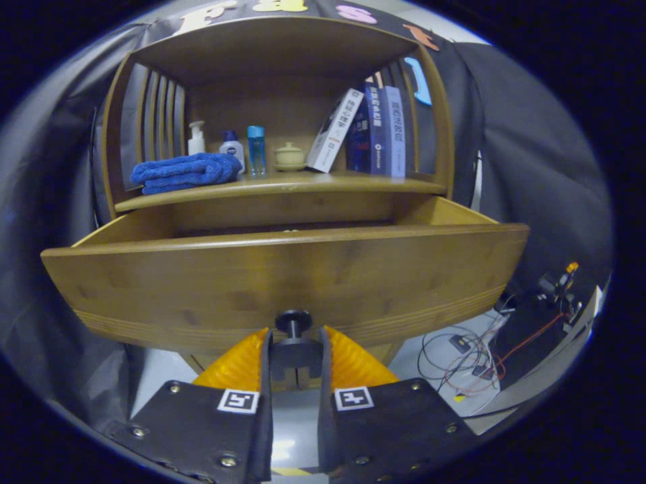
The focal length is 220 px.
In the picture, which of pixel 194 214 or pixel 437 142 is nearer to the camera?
pixel 437 142

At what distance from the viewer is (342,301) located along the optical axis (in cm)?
14.4

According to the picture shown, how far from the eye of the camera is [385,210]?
441mm

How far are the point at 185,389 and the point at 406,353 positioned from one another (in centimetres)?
94.9

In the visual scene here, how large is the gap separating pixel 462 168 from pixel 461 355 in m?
0.94

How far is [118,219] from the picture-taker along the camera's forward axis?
20.4 cm

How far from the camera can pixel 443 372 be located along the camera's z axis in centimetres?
63.4

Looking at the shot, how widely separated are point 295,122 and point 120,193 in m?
0.49

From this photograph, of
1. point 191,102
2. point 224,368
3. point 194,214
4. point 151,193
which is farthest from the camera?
point 191,102

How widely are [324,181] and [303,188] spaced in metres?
0.04

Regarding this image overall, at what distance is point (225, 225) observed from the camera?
0.39 meters

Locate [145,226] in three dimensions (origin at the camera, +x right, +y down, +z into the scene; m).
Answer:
(-0.283, -0.032, 0.269)

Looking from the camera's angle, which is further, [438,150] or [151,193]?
[438,150]

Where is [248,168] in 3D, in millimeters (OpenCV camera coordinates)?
(-192, -228, 532)

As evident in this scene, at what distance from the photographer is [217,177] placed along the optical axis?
293 mm

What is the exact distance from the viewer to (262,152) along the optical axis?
0.48 meters

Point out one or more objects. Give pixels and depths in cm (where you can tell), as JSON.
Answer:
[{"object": "blue towel", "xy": [184, 171], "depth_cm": 27.1}, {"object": "countertop", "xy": [278, 185], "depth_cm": 26.6}, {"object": "drawer", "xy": [284, 268]}]

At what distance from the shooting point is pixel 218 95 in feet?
1.45
